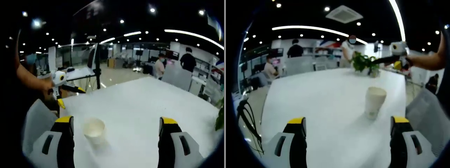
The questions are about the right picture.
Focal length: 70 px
does the table seen at (317, 94) sit closer to the lens than point (351, 126) does
Return a boolean.

False

Depth ordering question: point (345, 52) in front of point (282, 83) relative to the camera? Return a boolean.

False

the depth at point (310, 80)? Use inches. Answer in a sentence.

I'd say 26.8 inches.

How far is point (303, 125) away from the table seen at (317, 94)? Use inches. Tell me briefly.

Estimated: 13.8 inches.

how far is point (351, 126) from point (383, 127) in real life
Use inches. Tell me briefly.

Around 4.6 inches, point to point.

